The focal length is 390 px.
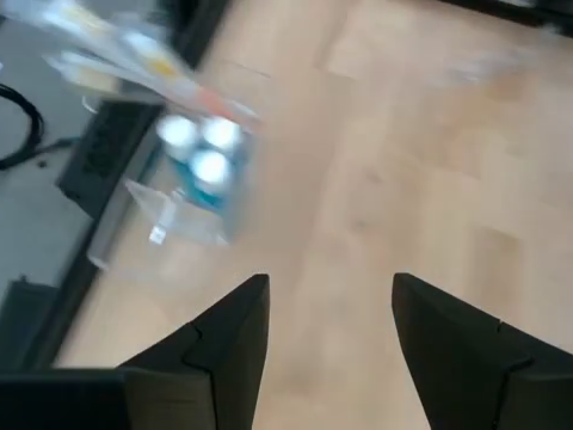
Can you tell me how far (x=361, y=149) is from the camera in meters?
0.369

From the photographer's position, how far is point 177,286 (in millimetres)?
309

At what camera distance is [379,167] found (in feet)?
1.192

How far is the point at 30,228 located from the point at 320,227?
3.711 feet

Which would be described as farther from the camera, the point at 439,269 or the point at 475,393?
the point at 439,269

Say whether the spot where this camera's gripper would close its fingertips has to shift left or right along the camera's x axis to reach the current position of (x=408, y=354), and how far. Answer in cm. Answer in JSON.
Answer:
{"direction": "right", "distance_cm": 1.8}

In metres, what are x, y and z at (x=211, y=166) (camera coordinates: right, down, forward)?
(-0.047, -0.031, 0.247)

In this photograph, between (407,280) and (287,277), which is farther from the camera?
(287,277)

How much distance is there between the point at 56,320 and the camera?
280 mm

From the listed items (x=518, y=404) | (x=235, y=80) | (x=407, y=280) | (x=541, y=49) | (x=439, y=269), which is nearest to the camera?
(x=518, y=404)

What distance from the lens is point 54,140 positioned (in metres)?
1.263

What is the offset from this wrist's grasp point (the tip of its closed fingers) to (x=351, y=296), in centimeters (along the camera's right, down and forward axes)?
(4.2, 4.7, 20.8)

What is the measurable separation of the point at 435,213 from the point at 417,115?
10.6 cm

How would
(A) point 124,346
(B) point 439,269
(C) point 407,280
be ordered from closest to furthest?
(C) point 407,280 < (A) point 124,346 < (B) point 439,269

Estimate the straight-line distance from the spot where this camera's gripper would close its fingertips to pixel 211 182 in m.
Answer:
0.159

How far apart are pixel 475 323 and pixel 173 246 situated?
0.280 metres

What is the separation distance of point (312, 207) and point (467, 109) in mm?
201

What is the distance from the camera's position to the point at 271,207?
0.341m

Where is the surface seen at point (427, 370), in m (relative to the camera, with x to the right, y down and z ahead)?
(0.031, 0.034, 0.082)

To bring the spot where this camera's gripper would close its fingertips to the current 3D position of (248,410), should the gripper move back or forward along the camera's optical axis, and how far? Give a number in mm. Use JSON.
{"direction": "back", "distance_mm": 28}

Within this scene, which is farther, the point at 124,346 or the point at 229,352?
the point at 124,346

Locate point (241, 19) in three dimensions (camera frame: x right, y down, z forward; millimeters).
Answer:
(-48, -210, 417)

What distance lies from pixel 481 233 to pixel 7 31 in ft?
5.688

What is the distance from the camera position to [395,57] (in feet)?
1.359

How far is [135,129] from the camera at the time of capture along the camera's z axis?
0.345 m

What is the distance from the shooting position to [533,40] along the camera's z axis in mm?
439

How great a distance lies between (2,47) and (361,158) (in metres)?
1.581
